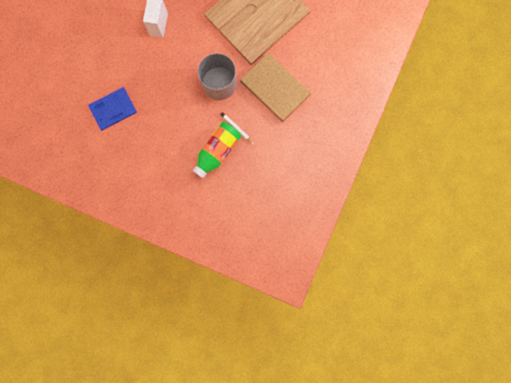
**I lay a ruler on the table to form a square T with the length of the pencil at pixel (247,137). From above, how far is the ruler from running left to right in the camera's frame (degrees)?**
47 deg.

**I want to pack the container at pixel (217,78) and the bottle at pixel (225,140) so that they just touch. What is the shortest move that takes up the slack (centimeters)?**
5.9 cm.

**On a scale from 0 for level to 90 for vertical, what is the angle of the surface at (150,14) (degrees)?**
0 deg.

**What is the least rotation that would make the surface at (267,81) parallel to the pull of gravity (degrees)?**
90 deg.

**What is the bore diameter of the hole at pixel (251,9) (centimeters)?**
2.6 cm.

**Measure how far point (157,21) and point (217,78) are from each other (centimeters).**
18.4 cm.

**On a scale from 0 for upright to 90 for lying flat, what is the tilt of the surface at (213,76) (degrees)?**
90 deg.

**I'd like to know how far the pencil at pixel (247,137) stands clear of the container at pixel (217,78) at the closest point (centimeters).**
3.0 cm.

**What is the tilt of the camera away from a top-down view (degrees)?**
6 deg.

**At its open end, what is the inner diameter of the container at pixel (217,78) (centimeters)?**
8.2 cm.

